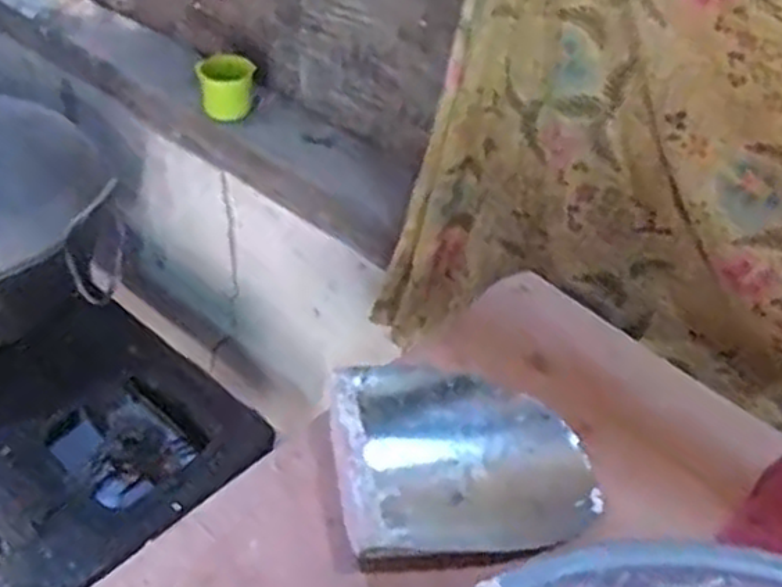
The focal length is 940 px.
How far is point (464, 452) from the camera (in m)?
0.734
